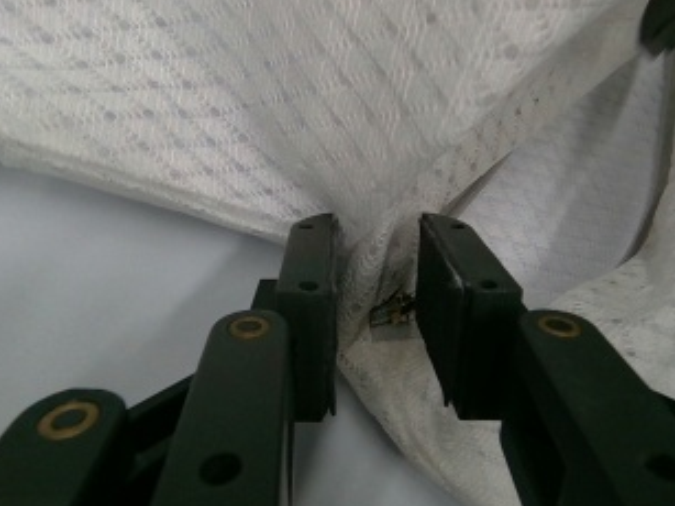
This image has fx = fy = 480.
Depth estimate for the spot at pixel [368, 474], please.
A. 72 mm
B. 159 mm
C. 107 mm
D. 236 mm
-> C. 107 mm
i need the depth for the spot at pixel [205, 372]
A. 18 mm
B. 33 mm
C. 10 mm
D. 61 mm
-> D. 61 mm
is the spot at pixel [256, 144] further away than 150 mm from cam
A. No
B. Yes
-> A. No
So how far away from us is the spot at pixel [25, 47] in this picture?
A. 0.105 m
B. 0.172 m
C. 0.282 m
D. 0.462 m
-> A. 0.105 m
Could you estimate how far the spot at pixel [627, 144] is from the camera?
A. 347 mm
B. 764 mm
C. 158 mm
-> C. 158 mm
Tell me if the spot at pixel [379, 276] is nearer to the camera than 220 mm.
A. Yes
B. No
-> A. Yes
